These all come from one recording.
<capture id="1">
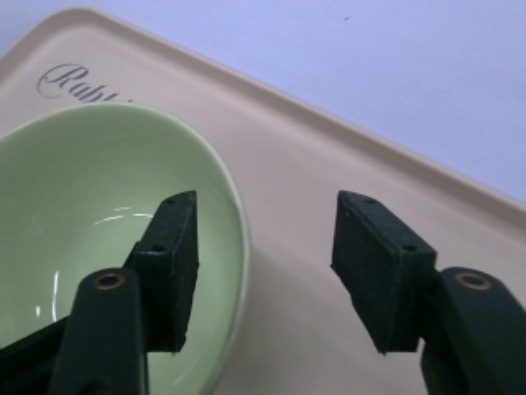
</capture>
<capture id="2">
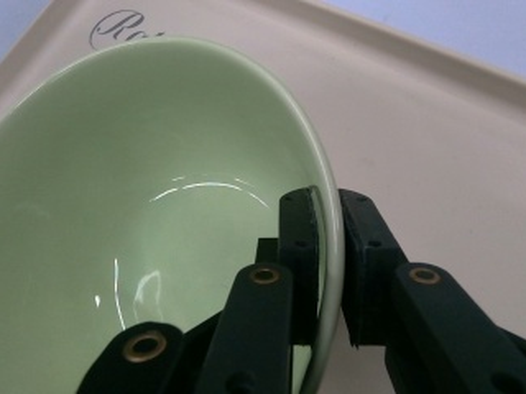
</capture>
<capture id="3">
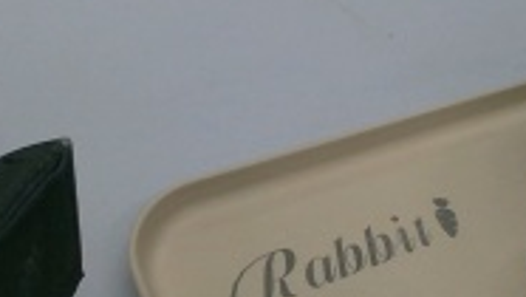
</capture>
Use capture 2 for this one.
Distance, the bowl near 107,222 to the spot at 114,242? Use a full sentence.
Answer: The bowl near 107,222 and the spot at 114,242 are 0.008 m apart.
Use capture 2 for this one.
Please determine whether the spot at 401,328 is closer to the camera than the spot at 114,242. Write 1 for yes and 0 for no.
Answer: 1
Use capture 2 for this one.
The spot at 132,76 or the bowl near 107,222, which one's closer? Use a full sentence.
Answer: The nearer to the camera, of the bowl near 107,222 and the spot at 132,76, is the spot at 132,76.
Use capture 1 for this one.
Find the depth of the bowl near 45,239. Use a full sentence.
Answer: The bowl near 45,239 has a depth from the camera of 0.153 m.
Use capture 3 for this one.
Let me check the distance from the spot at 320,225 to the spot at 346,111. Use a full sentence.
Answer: Taking depth into account, the spot at 320,225 and the spot at 346,111 are 0.074 m apart.
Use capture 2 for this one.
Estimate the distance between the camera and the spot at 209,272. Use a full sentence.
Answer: The distance from the camera to the spot at 209,272 comes out to 0.127 m.
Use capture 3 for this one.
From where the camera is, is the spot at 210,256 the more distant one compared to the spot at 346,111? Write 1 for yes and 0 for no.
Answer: 0
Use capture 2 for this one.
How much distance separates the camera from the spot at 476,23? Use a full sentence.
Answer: The picture puts the spot at 476,23 at a depth of 0.137 m.
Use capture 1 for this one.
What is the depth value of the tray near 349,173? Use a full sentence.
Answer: Measured from the camera, the tray near 349,173 is 0.169 m away.
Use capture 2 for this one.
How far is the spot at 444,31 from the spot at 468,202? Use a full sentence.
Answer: A string stretched from the spot at 444,31 to the spot at 468,202 would measure 0.074 m.
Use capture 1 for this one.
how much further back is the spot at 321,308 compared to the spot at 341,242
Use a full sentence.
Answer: The spot at 321,308 is farther from the camera than the spot at 341,242 by 0.047 m.
